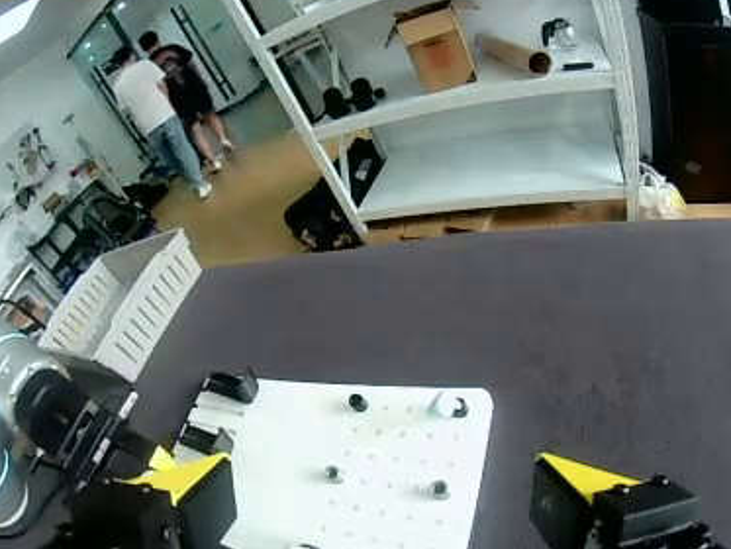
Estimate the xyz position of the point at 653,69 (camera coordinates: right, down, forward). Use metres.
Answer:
(1.028, -0.797, 1.119)

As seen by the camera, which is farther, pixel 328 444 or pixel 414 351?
pixel 414 351

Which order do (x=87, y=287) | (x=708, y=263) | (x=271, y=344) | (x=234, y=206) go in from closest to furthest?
(x=708, y=263) < (x=271, y=344) < (x=87, y=287) < (x=234, y=206)

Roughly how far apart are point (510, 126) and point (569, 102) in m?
0.298

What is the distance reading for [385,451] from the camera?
0.275 meters

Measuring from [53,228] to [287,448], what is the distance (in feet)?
12.383

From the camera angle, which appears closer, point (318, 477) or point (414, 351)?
point (318, 477)

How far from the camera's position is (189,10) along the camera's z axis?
9.886ft

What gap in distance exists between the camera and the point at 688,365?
21.9 centimetres

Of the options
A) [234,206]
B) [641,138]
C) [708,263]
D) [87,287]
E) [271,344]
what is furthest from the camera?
[234,206]

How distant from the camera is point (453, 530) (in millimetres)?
215

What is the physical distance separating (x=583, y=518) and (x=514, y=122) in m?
1.888

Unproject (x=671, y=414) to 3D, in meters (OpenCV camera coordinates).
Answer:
(0.198, 0.087, 0.204)

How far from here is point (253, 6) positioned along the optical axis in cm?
286.2

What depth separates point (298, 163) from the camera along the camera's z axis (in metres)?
2.907

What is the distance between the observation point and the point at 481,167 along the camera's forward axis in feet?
5.328

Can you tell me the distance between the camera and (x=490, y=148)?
1707 mm

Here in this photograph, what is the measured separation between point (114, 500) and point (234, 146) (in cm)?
453.9

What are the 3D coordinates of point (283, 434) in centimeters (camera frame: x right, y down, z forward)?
(-7.1, 13.2, 32.4)

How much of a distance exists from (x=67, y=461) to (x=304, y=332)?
0.271m

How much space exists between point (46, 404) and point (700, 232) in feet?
1.951

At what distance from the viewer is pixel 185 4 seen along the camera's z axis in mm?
2971

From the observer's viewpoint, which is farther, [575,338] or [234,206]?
[234,206]
